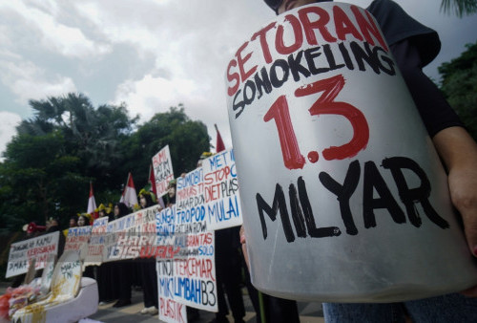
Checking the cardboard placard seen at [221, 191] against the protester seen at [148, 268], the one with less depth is the cardboard placard.
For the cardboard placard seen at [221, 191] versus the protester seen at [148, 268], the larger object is the protester.
